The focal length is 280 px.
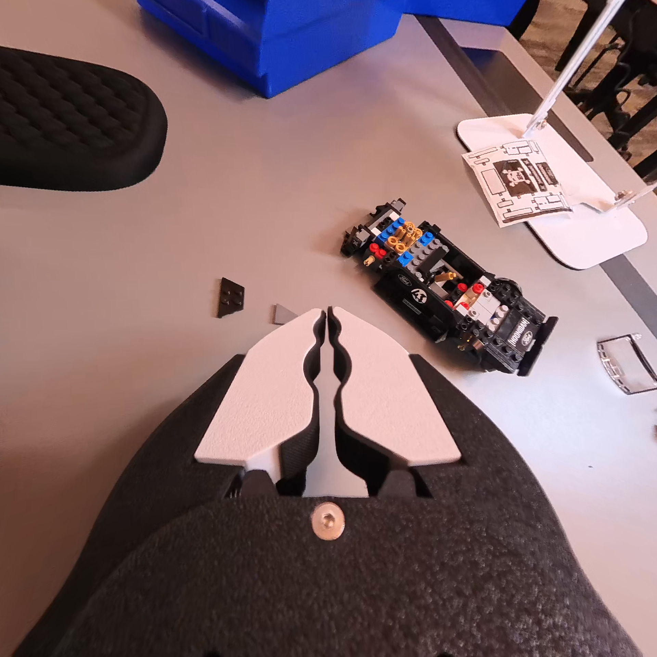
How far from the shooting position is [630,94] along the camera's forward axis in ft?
6.63

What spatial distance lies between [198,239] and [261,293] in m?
0.07

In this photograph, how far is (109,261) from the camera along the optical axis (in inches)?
7.35

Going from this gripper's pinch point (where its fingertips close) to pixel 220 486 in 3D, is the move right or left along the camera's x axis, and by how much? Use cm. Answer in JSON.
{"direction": "left", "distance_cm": 2.3}

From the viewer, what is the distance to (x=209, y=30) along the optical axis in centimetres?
25.0

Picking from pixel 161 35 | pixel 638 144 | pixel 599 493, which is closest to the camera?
pixel 599 493

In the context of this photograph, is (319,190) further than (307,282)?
Yes

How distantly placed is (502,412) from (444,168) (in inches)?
10.12

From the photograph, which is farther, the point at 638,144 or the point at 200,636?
the point at 638,144

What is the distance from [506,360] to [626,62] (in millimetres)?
2083

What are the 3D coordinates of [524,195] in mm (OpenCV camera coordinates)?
(206, -140, 291)

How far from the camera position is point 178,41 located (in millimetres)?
291

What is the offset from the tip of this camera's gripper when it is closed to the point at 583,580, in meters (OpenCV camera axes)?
(0.043, 0.050, -0.098)

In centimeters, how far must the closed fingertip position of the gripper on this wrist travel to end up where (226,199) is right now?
15.3

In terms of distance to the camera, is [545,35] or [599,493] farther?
[545,35]

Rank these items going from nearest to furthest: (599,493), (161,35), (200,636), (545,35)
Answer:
(200,636) → (599,493) → (161,35) → (545,35)

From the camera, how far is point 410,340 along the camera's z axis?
0.693ft

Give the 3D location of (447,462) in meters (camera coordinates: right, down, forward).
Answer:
(0.027, 0.031, 0.063)

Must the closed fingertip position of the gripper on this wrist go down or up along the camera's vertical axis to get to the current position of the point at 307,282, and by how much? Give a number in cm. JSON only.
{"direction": "up", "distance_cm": 2.7}

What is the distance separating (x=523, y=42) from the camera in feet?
7.54

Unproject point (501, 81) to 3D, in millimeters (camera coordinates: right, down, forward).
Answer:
(259, -368, 411)

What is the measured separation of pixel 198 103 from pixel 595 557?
1.558 ft

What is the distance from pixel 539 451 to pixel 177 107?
1.365ft

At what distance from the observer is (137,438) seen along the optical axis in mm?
152

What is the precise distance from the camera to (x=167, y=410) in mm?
160

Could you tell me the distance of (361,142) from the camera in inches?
11.43

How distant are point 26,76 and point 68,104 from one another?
40mm
